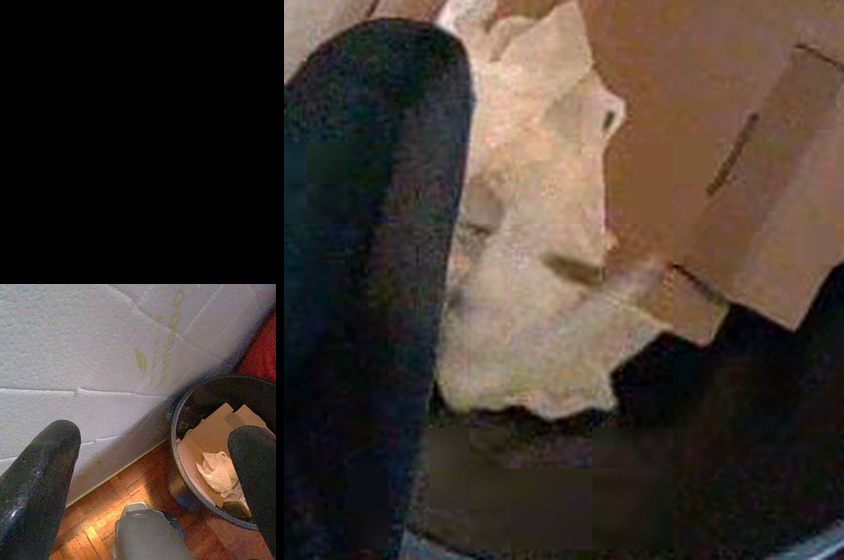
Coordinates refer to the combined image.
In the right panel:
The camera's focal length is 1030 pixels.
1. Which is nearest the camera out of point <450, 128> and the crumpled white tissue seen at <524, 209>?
point <450, 128>
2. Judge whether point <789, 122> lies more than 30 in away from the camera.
nope
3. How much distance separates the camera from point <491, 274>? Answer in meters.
0.378 m
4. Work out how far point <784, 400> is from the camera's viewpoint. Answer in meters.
0.375 m
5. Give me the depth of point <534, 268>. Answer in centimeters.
38.4 cm
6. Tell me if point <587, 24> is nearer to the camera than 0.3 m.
nope
